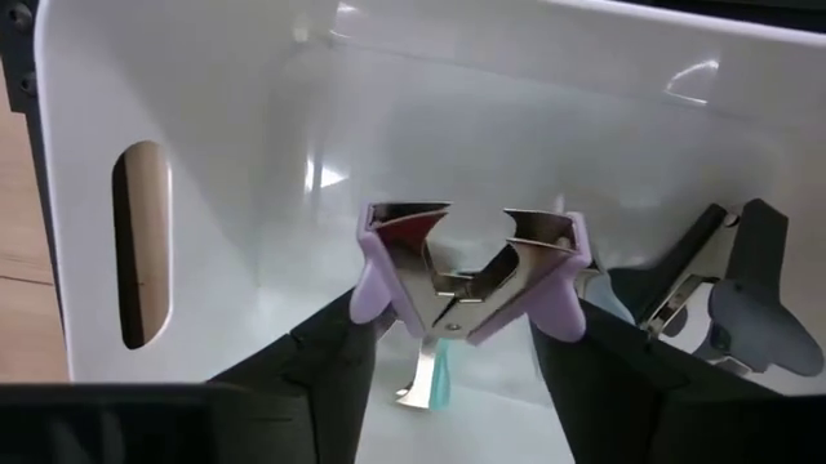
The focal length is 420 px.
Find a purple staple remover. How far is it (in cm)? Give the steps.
Pixel: (452, 304)
Opposite edges: (365, 265), (573, 282)
Size in the image = sqrt((573 - 365)^2 + (282 - 265)^2) = 209 px
Real size: about 3.8 cm
Distance from the camera = focal length * real size / size in the image = 420 * 3.8 / 209 = 7.6 cm
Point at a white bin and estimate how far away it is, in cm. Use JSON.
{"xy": [319, 105], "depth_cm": 15.5}
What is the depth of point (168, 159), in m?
0.111
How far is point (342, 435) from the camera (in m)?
0.077
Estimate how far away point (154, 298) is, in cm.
12.5
